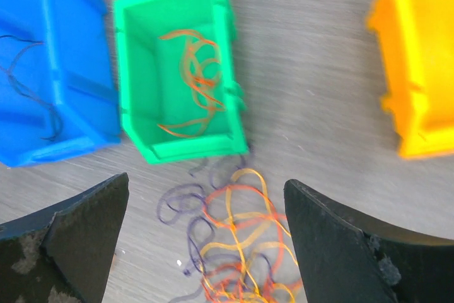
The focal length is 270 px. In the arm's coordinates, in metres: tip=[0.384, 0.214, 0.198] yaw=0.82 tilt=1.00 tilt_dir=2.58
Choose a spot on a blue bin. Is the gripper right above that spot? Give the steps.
Blue bin: at (5, 123)
Spot straight below the gripper: (251, 180)
Gap right in the image ≈ -0.307 m
Gap up in the image ≈ 0.074 m
Image right, in the arm's axes = (cos(yaw), sin(yaw)) = (cos(0.82), sin(0.82)) = (0.682, 0.731)
Image up, in the arm's axes = (-sin(yaw), cos(yaw)) = (-0.731, 0.682)
Move = gap right · image right + gap up · image up = -0.307 · (0.682, 0.731) + 0.074 · (-0.731, 0.682) = (-0.263, -0.174) m
New position = tip + move = (0.384, 0.214) + (-0.263, -0.174) = (0.121, 0.040) m
Length of the move = √((-0.263)² + (-0.174)²) = 0.315 m
Lined up (within 0.02 m)? 0.315 ≥ 0.02, so no
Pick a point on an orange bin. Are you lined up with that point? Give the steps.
Orange bin: at (425, 28)
Spot straight below the gripper: (251, 180)
Gap right in the image ≈ 0.184 m
Gap up in the image ≈ 0.157 m
Image right, in the arm's axes = (cos(yaw), sin(yaw)) = (cos(0.82), sin(0.82)) = (0.682, 0.731)
Image up, in the arm's axes = (-sin(yaw), cos(yaw)) = (-0.731, 0.682)
Move = gap right · image right + gap up · image up = 0.184 · (0.682, 0.731) + 0.157 · (-0.731, 0.682) = (0.011, 0.242) m
New position = tip + move = (0.384, 0.214) + (0.011, 0.242) = (0.395, 0.456) m
Length of the move = √(0.011² + 0.242²) = 0.242 m
Lined up (within 0.02 m)? 0.242 ≥ 0.02, so no
